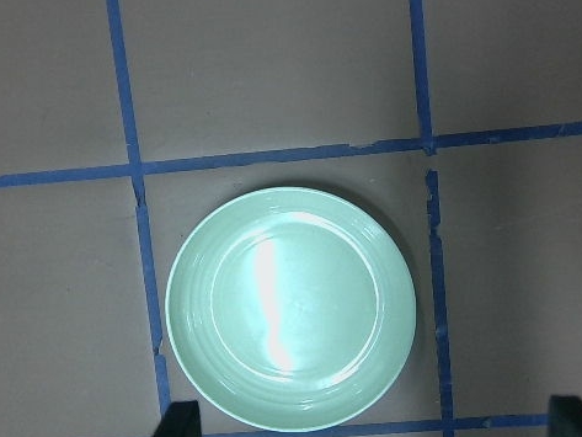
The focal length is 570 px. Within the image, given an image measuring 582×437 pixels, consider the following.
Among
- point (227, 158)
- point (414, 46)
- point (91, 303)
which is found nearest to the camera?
point (414, 46)

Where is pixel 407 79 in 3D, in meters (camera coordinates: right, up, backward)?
(0.094, 0.112, -0.452)

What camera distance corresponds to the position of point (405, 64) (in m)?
0.45

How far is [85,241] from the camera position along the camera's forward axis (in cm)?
50.3

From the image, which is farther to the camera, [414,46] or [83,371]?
[83,371]

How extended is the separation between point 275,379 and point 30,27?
0.36 metres

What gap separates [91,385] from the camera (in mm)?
522

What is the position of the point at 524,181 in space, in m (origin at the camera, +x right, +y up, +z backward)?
(0.191, 0.030, -0.454)

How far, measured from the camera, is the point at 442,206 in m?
0.47

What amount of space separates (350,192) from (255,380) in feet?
0.60

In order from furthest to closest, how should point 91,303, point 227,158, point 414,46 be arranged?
point 91,303, point 227,158, point 414,46

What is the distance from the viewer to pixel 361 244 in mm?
472

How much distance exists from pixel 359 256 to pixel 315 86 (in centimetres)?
14.5

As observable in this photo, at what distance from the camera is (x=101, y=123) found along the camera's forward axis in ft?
1.59

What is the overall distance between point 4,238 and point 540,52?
0.48 m

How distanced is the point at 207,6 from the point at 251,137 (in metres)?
0.11

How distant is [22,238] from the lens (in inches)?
20.02

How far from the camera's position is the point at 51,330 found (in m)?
0.52

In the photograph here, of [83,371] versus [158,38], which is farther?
[83,371]

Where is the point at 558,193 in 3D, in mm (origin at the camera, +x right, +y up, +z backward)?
(218, 20, -453)

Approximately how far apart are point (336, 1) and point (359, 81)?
0.07 m

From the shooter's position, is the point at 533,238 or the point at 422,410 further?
the point at 422,410

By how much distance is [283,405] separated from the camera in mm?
497
